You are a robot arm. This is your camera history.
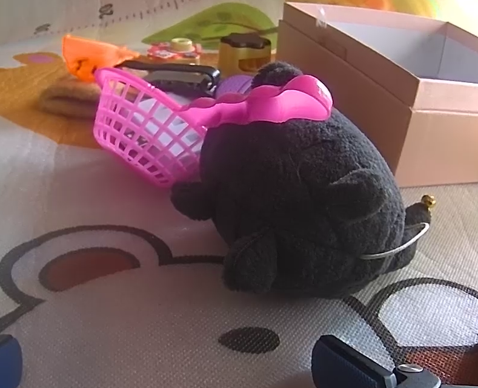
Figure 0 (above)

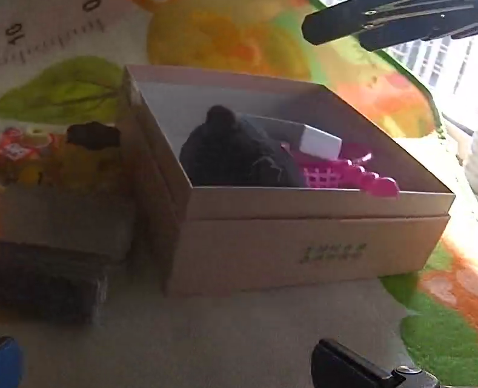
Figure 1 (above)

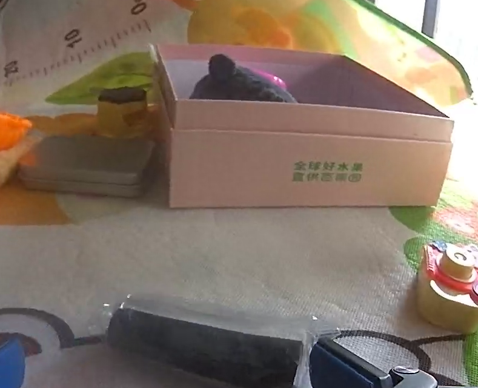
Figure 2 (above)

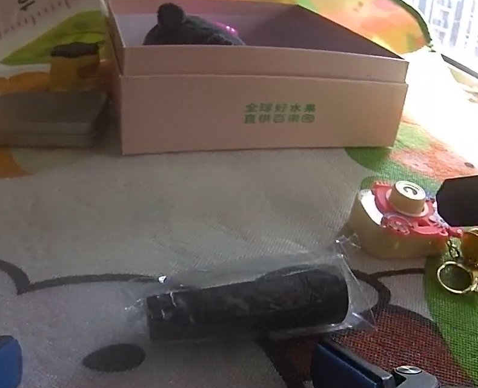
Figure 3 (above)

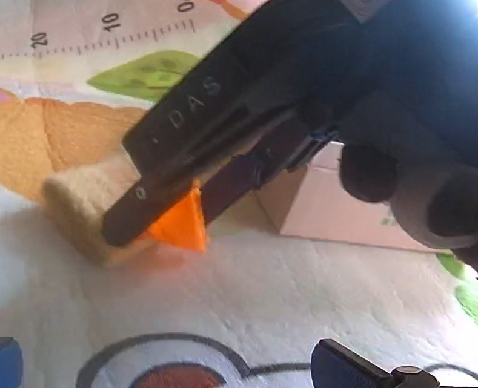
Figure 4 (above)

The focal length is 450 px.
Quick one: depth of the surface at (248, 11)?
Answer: 56.5 centimeters
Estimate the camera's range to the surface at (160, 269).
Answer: 22.6 centimeters
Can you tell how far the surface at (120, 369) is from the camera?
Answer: 16.5 centimeters
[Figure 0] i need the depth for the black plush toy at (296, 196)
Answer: 14.3 centimeters
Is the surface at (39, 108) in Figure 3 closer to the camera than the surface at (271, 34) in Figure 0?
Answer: yes
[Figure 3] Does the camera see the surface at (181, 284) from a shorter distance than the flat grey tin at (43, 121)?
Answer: yes
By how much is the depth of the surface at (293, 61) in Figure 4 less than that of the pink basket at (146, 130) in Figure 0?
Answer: 4.3 centimeters
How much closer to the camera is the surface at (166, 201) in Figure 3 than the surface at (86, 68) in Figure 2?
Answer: 31.7 centimeters
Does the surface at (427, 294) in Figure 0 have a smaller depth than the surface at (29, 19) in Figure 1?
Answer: yes
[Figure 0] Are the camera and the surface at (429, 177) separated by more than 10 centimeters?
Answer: yes
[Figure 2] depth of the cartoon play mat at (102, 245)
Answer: 23.8 centimeters
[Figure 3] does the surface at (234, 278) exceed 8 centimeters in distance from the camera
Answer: yes
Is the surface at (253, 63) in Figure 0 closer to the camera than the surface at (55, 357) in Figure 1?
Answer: no
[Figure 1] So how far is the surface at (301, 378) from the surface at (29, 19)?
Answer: 50.0 centimeters
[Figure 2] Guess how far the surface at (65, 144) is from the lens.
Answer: 31.2 centimeters
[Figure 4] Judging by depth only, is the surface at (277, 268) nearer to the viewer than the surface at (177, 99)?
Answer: no
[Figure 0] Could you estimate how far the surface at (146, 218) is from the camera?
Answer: 21.7 centimeters
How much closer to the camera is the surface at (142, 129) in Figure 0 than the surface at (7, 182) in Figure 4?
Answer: 5.8 centimeters
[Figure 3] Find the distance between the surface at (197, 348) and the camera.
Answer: 16.0 centimeters
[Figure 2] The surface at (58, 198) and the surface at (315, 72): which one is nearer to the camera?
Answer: the surface at (58, 198)
